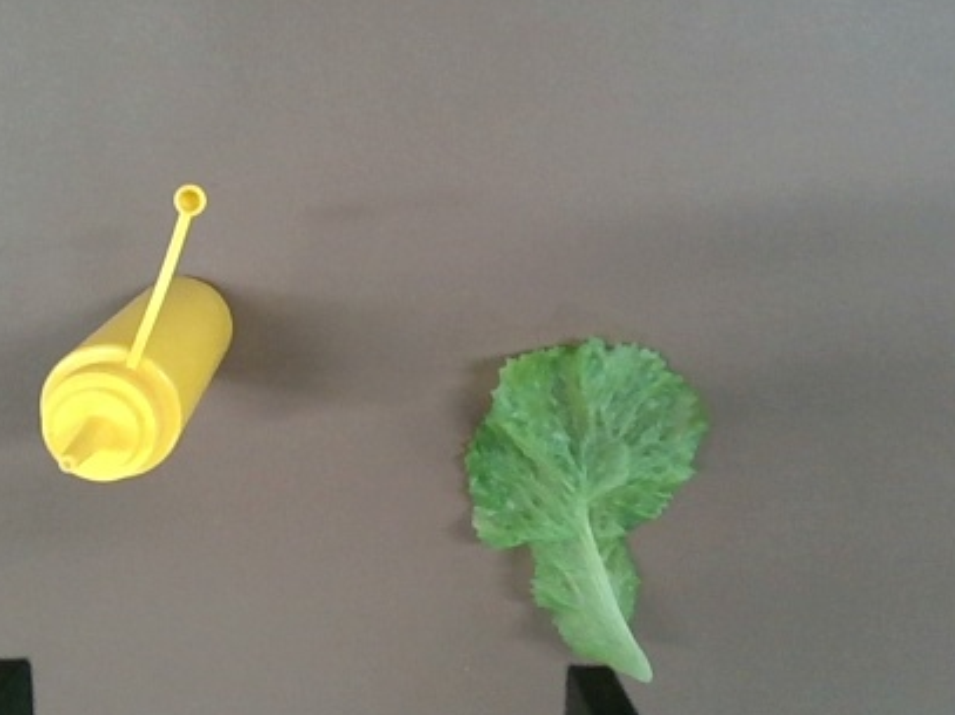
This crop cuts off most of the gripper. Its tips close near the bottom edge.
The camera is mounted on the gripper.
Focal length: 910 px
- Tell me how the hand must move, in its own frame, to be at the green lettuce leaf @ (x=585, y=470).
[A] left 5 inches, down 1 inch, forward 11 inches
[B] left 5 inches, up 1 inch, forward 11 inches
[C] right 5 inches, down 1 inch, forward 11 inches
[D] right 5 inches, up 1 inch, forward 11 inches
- C
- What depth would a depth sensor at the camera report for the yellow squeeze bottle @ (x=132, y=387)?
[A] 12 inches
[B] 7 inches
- A
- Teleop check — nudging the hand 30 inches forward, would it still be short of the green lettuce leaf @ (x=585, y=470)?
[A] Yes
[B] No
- B
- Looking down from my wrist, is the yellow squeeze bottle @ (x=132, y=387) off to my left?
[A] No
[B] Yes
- B
